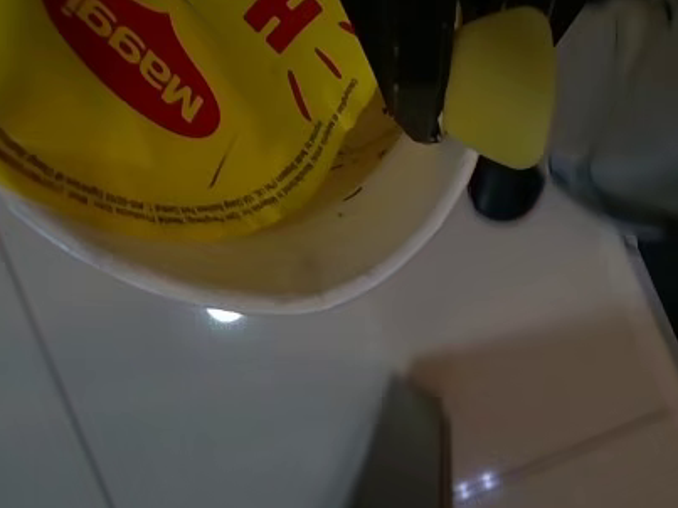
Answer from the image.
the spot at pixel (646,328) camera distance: 24.6 inches
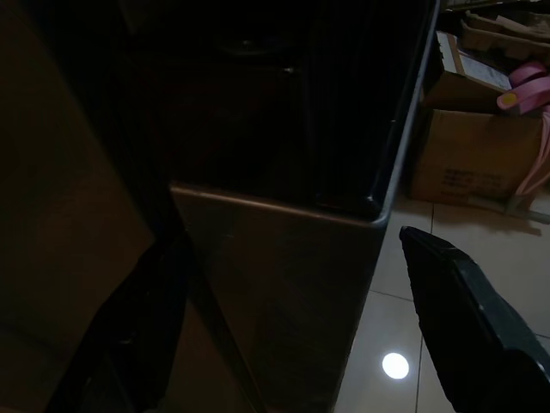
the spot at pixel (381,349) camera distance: 33.1 inches
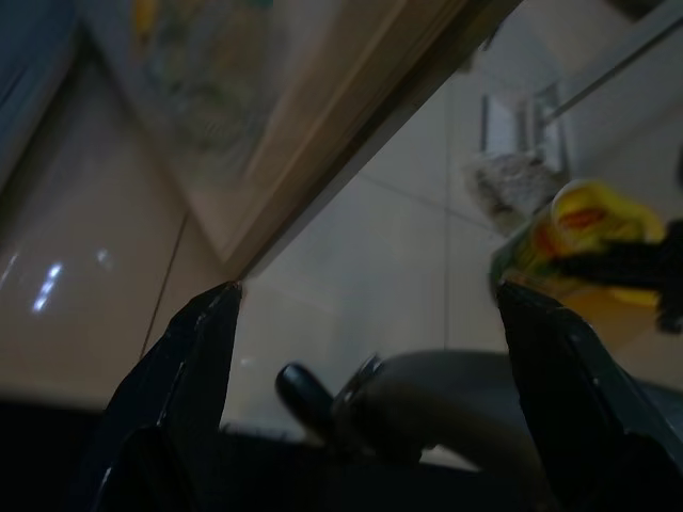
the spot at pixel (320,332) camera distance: 31.8 inches
